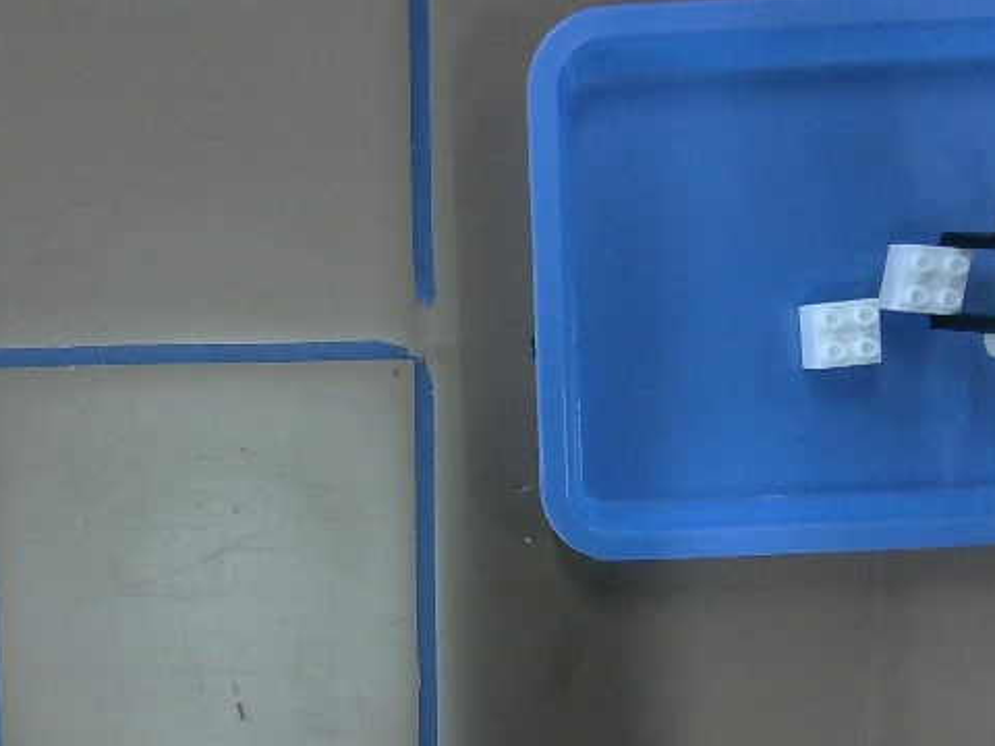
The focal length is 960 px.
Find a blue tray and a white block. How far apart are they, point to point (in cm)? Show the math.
Blue tray: at (732, 156), depth ≈ 48.5 cm
White block: at (838, 332), depth ≈ 47.3 cm
Offset in the image plane ≈ 10.2 cm
Depth offset = 48.5 - 47.3 = 1.2 cm
Distance = √(offset in the image plane² + depth offset²) = √(10.2² + 1.2²) = 10.3 cm
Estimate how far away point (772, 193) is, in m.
0.486
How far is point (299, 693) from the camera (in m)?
0.524
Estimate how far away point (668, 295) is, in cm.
49.3
